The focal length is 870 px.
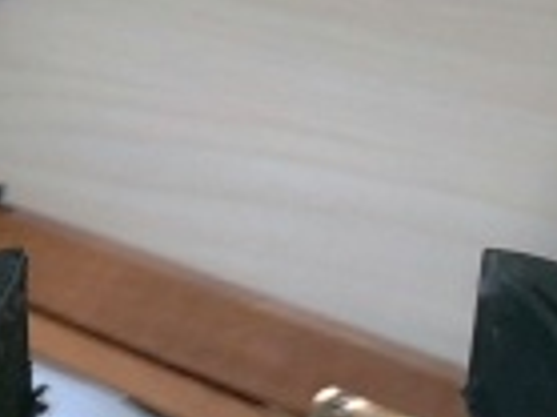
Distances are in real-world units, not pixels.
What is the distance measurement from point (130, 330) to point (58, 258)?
0.088ft

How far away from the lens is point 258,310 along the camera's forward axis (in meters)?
0.171

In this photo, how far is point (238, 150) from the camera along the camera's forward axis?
25.0 centimetres

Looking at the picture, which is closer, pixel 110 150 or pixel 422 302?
pixel 422 302

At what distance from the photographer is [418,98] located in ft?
0.812

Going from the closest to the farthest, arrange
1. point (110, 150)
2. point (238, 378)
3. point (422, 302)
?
point (238, 378) < point (422, 302) < point (110, 150)

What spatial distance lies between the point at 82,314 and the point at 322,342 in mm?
49

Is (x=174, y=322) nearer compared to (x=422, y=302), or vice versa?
(x=174, y=322)

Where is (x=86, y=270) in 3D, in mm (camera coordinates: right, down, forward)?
(-41, 13, 181)

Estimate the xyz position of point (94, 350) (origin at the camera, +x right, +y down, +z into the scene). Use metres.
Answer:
(-0.036, 0.028, 0.166)

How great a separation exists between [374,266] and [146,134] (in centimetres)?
8.2

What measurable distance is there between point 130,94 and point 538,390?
20.4 centimetres

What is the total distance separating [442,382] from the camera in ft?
0.514

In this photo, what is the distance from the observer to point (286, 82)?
0.259 meters

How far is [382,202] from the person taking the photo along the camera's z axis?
233 mm

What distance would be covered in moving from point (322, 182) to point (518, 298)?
0.153 meters

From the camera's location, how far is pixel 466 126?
24.0 centimetres

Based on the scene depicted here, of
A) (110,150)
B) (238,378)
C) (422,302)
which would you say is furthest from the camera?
(110,150)

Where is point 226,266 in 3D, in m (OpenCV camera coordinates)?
(-0.014, 0.016, 0.231)

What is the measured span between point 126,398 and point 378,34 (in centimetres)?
14.4

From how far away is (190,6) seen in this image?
0.282 m

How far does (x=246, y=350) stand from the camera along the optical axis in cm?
16.5
